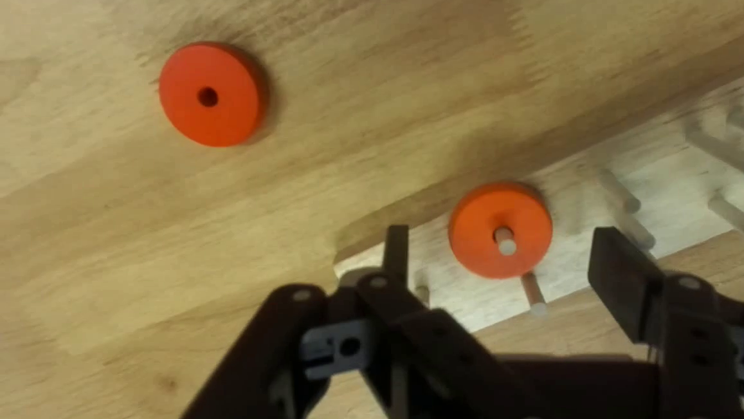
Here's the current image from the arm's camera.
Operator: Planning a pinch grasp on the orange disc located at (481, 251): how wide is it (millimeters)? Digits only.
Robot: 38
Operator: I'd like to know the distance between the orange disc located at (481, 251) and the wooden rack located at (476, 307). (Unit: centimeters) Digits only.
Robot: 3.1
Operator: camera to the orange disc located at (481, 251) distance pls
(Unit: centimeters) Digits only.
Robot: 17.6
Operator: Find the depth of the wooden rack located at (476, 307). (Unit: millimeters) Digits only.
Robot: 194
